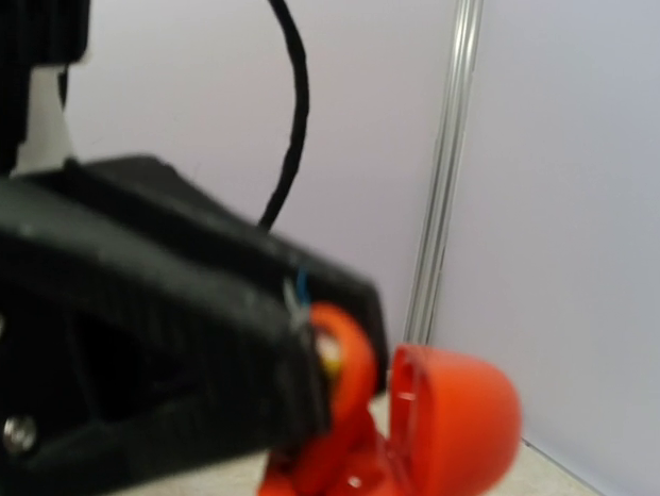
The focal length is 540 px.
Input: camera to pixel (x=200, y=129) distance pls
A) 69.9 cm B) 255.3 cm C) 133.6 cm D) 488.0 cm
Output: A
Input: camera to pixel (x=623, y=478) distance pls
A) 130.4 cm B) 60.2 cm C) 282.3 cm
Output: B
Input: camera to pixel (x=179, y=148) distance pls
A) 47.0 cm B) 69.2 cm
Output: B
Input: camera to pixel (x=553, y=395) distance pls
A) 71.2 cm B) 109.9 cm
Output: A
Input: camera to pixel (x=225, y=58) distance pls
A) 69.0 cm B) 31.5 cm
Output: A
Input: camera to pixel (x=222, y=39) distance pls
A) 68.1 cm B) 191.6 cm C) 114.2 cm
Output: A
